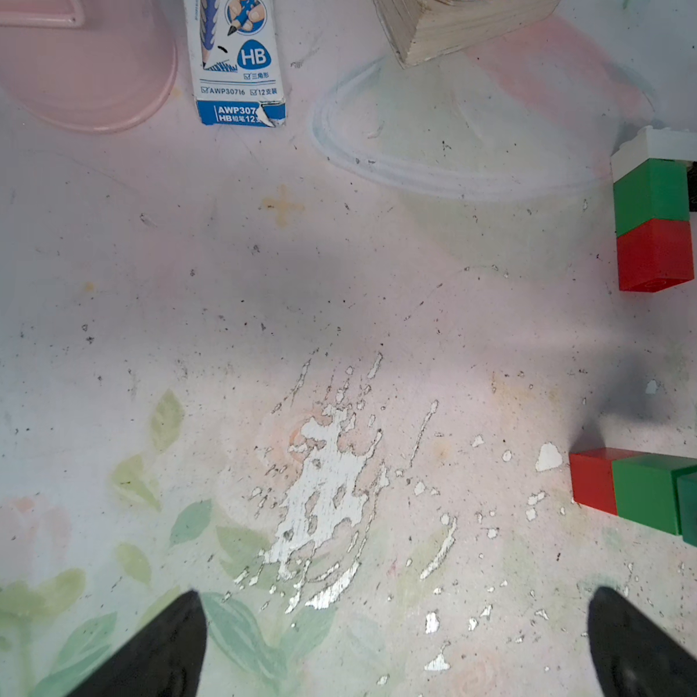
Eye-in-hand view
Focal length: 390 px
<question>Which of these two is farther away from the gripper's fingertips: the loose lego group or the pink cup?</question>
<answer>The loose lego group</answer>
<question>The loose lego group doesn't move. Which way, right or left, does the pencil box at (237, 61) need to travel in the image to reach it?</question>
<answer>Right</answer>
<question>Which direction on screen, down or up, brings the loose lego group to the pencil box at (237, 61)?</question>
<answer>Up</answer>
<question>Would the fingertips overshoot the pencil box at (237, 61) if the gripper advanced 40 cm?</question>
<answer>Yes</answer>
